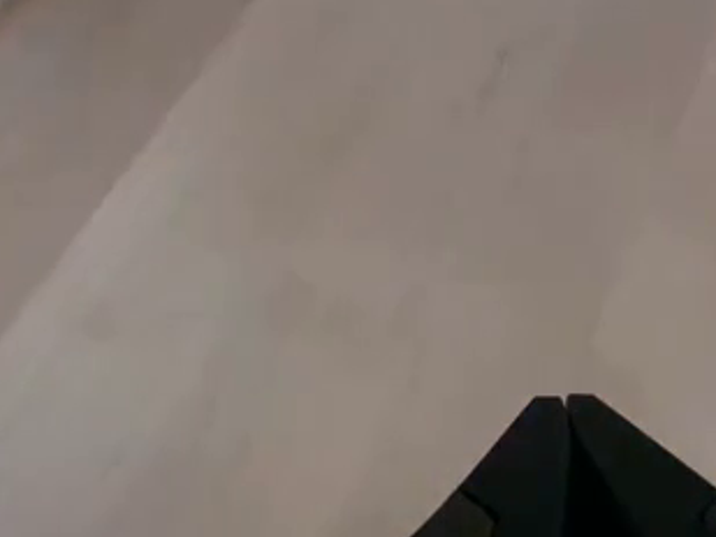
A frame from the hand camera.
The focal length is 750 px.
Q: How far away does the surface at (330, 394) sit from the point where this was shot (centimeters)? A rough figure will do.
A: 21
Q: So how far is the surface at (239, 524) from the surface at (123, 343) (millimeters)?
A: 54
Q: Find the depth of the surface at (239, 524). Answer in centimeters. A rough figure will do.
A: 19
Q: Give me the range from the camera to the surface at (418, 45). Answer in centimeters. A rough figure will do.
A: 24
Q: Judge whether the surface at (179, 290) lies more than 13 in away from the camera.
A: No
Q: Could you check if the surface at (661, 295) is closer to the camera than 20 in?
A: Yes
